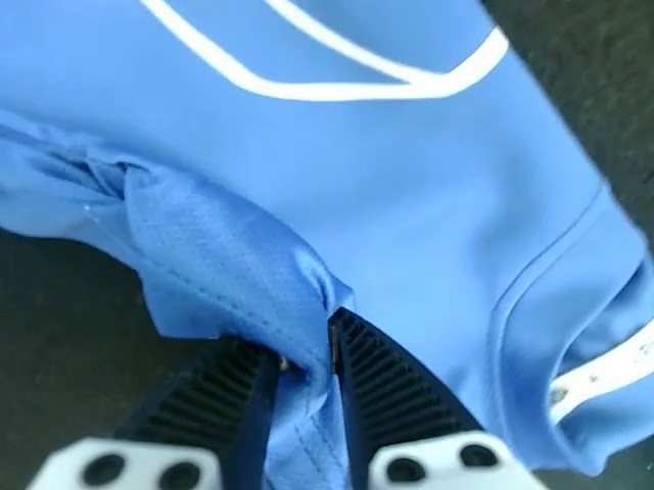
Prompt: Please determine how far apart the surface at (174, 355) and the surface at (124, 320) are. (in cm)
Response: 2.1 centimetres

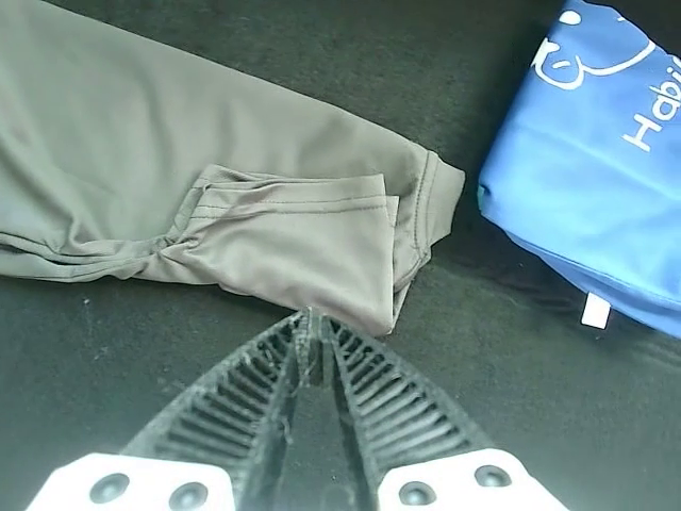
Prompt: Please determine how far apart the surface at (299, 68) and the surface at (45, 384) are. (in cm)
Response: 24.3 centimetres

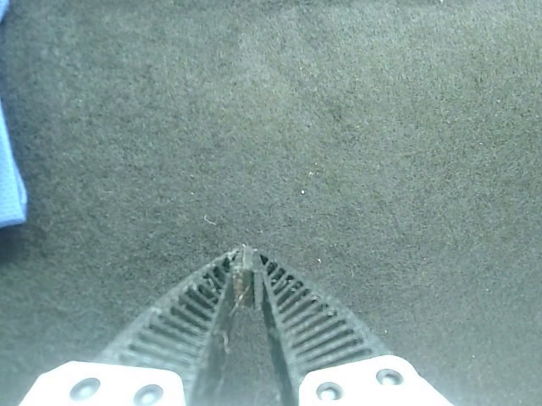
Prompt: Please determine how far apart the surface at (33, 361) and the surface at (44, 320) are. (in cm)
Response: 1.4 centimetres

